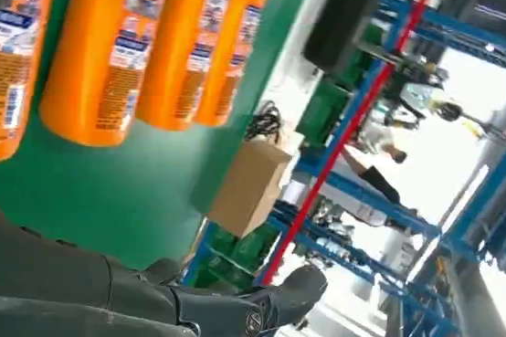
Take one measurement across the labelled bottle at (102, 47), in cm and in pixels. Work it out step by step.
Real size ≈ 7.9 cm
Opposite edges: (61, 36), (147, 60)
Apparent size = √((147 - 61)² + (60 - 36)²) = 89 px
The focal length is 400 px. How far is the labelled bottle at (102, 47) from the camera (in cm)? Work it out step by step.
Distance = focal length × real size / apparent size = 400 × 7.9 / 89 = 35.5 cm
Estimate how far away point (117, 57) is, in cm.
35.3
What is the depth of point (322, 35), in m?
1.066
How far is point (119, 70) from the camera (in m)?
0.360
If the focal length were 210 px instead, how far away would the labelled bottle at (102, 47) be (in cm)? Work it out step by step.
Distance = focal length × real size / apparent size = 210 × 7.9 / 89 = 18.6 cm
